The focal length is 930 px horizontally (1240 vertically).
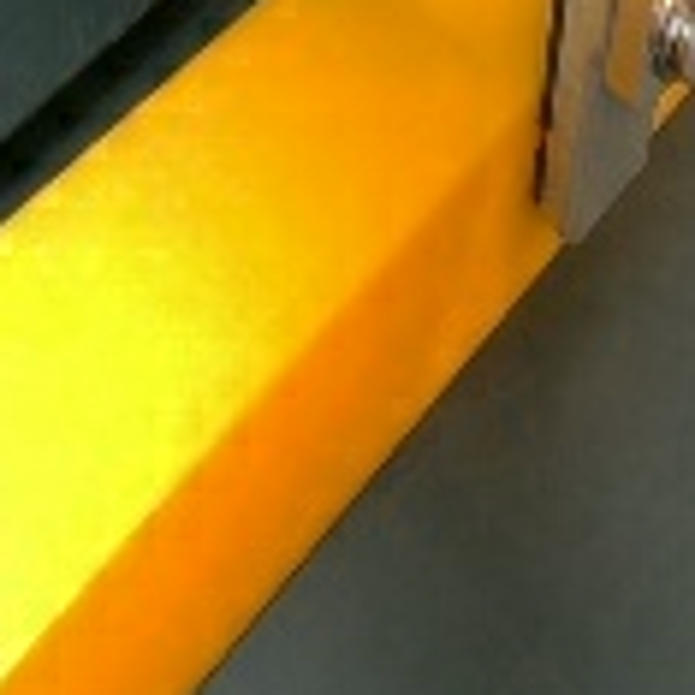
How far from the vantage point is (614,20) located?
0.106 m

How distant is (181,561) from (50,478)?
0.016 meters

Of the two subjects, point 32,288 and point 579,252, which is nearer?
point 32,288

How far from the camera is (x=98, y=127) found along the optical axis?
17.8 cm

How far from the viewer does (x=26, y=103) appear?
0.167 metres

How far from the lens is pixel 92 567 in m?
0.095

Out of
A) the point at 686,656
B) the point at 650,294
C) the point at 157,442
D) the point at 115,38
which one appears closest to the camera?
the point at 157,442

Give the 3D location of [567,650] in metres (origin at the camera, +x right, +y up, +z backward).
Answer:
(0.030, -0.031, -0.128)

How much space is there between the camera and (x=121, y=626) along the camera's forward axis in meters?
0.103

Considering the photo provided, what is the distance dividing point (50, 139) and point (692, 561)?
12.6cm

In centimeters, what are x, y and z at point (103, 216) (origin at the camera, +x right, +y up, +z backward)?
(-2.9, 1.2, -11.2)

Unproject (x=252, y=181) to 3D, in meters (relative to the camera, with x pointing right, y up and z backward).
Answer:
(-0.011, 0.015, -0.115)

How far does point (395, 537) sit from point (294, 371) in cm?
3.9

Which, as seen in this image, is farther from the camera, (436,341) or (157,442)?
(436,341)

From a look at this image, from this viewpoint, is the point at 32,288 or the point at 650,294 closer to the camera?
the point at 32,288

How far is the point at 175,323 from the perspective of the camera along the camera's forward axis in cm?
10.6

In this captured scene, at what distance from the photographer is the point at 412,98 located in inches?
4.72

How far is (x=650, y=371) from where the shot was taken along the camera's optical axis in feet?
0.474

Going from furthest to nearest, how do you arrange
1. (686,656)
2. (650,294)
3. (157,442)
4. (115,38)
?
1. (115,38)
2. (650,294)
3. (686,656)
4. (157,442)

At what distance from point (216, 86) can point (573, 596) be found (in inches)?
2.83

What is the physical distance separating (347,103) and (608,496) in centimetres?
5.8

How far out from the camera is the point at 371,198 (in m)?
0.113

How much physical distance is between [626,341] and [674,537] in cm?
2.6
